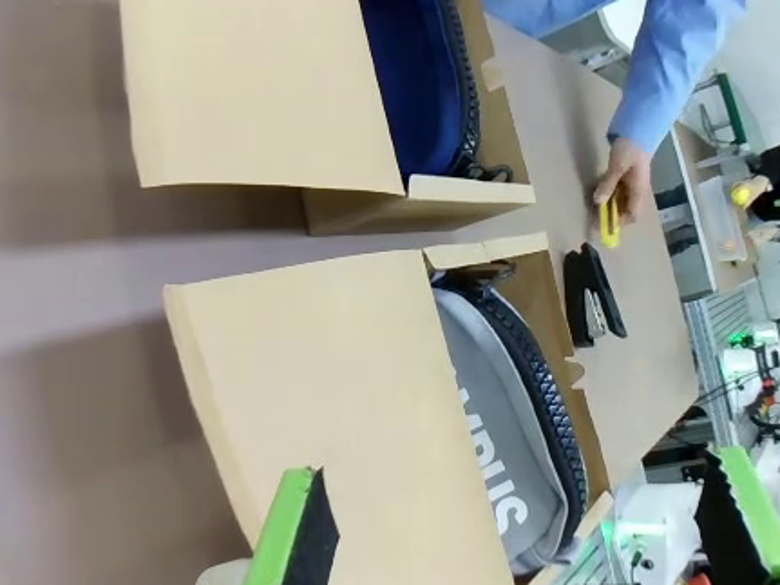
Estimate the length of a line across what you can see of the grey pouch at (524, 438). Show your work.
Actual span ≈ 19.4 cm
Edges: (479, 281), (558, 556)
Apparent span = sqrt((558 - 479)^2 + (556 - 281)^2) = 286 px
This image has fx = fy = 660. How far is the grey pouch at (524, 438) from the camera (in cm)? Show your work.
Depth = focal length * actual span / apparent span = 660 * 19.4 / 286 = 44.8 cm
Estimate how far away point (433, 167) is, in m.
0.44
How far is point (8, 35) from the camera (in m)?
0.26
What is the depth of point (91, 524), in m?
0.27
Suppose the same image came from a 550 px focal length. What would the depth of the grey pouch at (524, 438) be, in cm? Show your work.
Depth = focal length * actual span / apparent span = 550 * 19.4 / 286 = 37.3 cm
